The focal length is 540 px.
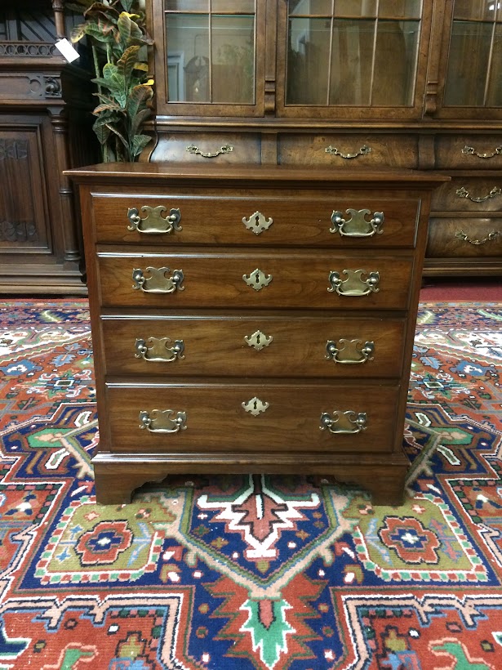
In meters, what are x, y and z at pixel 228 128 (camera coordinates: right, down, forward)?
(-0.13, -1.17, 3.10)

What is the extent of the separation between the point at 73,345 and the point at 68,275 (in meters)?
0.78

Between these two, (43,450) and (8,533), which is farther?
(43,450)

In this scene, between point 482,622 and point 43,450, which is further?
point 43,450

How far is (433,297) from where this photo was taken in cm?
340

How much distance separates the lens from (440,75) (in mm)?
3129

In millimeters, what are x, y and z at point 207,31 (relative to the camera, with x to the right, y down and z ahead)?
(-242, -1695, 3041)

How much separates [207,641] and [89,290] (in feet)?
2.65

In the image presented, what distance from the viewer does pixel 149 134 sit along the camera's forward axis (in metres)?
3.11

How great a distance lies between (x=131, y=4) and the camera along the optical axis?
9.55 feet

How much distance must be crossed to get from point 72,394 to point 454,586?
151 cm

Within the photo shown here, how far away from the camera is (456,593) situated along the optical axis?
1.18m

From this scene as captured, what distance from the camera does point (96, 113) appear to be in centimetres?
304

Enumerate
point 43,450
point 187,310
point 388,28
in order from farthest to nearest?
point 388,28
point 43,450
point 187,310

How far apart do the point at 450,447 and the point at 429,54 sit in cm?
239

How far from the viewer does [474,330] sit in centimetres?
288

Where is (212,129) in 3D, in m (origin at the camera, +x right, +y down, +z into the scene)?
(-0.22, -1.17, 3.09)

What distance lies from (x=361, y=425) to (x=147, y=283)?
649mm

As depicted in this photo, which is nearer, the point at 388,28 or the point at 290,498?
the point at 290,498

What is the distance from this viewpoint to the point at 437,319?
3.02m

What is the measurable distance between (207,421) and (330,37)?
260 cm

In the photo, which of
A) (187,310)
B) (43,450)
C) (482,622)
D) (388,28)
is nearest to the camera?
(482,622)

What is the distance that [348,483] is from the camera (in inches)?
60.1
